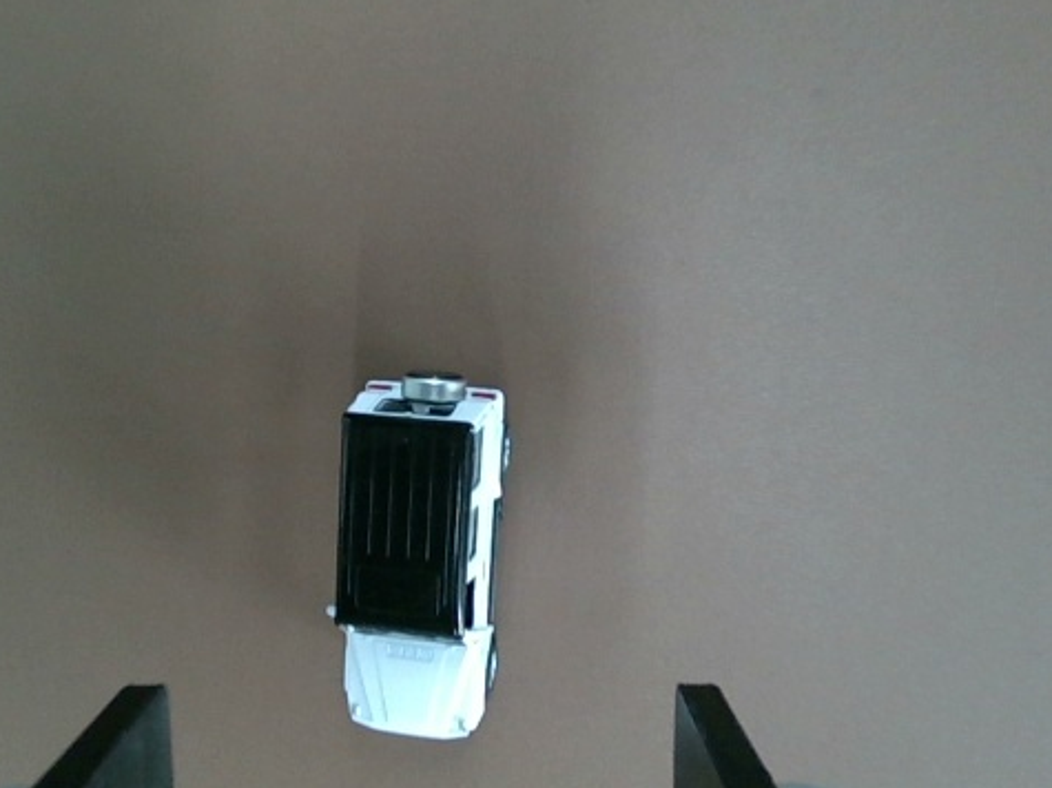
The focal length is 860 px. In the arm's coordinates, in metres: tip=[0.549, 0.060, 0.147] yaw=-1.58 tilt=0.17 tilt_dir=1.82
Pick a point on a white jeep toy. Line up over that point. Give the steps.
White jeep toy: at (424, 434)
Where the gripper would land: (518, 491)
Error right in the image ~ -0.023 m
Error up in the image ~ 0.031 m
Image right, in the arm's axes = (cos(yaw), sin(yaw)) = (cos(-1.58), sin(-1.58)) = (-0.009, -1.000)
Image up, in the arm's axes = (-sin(yaw), cos(yaw)) = (1.000, -0.009)
Move = error right * image right + error up * image up = -0.023 * (-0.009, -1.000) + 0.031 * (1.000, -0.009) = (0.031, 0.023) m
Goal = tip + move = (0.549, 0.060) + (0.031, 0.023) = (0.580, 0.083) m
Length of the move = sqrt(0.031**2 + 0.023**2) = 0.039 m
Already lined up (within 0.02 m)? 0.039 >= 0.02, so no
